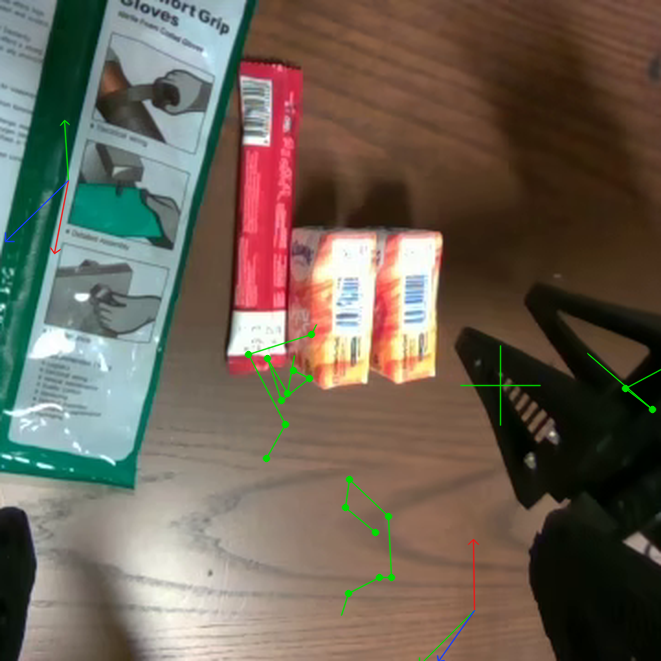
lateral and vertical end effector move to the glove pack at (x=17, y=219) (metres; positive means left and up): [+0.12, +0.00]
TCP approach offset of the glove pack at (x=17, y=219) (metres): 0.19
